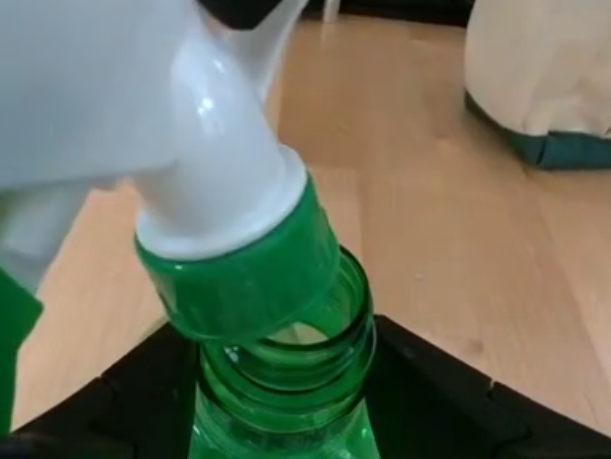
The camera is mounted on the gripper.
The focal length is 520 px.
<question>From the camera's point of view, is the spot at pixel [227, 194] more than 3 centimetres away? True or false?</question>
<answer>True</answer>
<question>From the camera's point of view, is the spot at pixel [151, 251] more than 10 centimetres away? True or false?</question>
<answer>False</answer>
<question>From the camera's point of view, is the spot at pixel [537, 0] more than 60 centimetres away? True or false?</question>
<answer>False</answer>
<question>From the camera's point of view, is the spot at pixel [334, 415] more than 4 centimetres away? True or false?</question>
<answer>True</answer>
